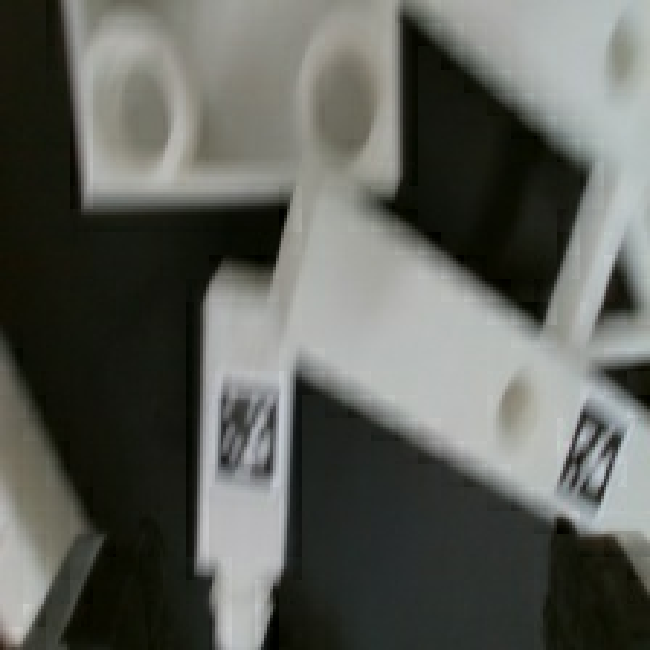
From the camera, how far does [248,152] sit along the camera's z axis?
0.567 ft

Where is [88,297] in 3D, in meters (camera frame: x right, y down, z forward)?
(-0.094, -0.005, 0.179)

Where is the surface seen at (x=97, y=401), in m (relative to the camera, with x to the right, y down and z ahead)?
(-0.093, 0.019, 0.185)

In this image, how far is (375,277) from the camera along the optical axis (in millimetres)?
125

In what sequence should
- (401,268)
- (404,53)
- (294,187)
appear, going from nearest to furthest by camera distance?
(401,268), (294,187), (404,53)

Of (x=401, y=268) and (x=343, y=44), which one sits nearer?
(x=401, y=268)

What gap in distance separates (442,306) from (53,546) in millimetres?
149

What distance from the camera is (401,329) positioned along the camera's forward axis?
0.424ft

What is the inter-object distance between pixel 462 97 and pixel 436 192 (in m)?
0.022

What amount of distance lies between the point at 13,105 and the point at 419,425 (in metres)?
0.159

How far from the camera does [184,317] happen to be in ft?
0.598

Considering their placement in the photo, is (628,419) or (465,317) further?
(628,419)

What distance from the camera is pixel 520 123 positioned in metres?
0.179

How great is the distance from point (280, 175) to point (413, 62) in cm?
5.8

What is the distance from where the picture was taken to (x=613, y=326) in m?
0.172

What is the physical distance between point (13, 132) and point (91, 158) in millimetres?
48

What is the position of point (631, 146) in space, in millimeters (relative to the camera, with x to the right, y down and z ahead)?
(93, -30, 141)

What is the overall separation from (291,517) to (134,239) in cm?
9.0

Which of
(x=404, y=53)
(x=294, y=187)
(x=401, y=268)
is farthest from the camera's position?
(x=404, y=53)

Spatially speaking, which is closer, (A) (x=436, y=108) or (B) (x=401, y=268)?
(B) (x=401, y=268)

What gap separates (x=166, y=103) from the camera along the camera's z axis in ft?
0.539

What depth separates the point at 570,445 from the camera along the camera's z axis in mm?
152

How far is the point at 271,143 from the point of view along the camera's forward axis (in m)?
0.173
